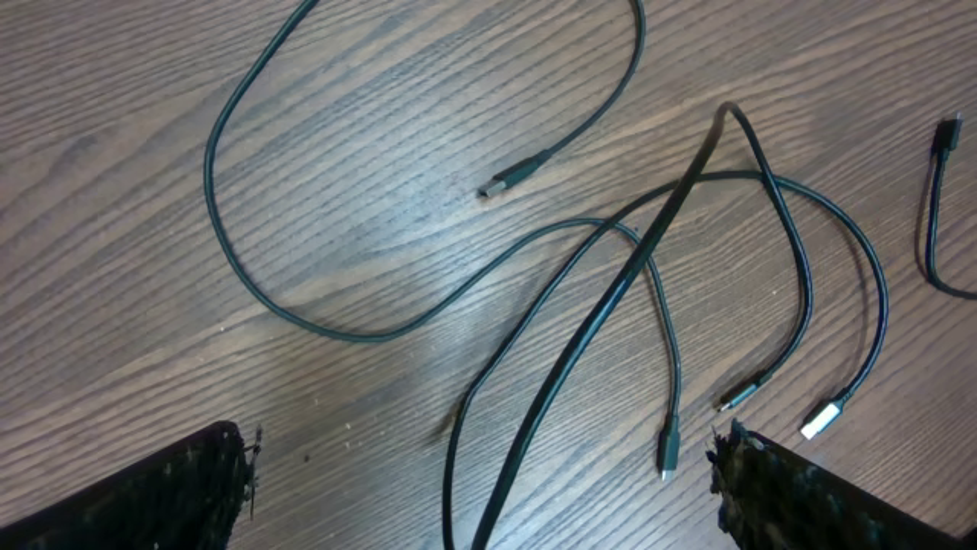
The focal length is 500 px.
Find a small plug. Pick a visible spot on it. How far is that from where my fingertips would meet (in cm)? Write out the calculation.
Where the fingertips would meet: pixel (485, 451), depth: about 9.5 cm
Small plug: pixel (669, 440), depth: about 31.0 cm
Forward = object depth - fingertip depth = 31.0 - 9.5 = 21.5 cm
Right of the fingertips: about 11.3 cm
Down from the fingertips: about 7.0 cm
Total distance = sqrt(forward^2 + right^2 + down^2) = sqrt(21.5^2 + 11.3^2 + 7.0^2) = 25.3 cm
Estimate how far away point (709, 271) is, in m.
0.323
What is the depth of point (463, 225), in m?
0.295
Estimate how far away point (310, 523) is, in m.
0.277
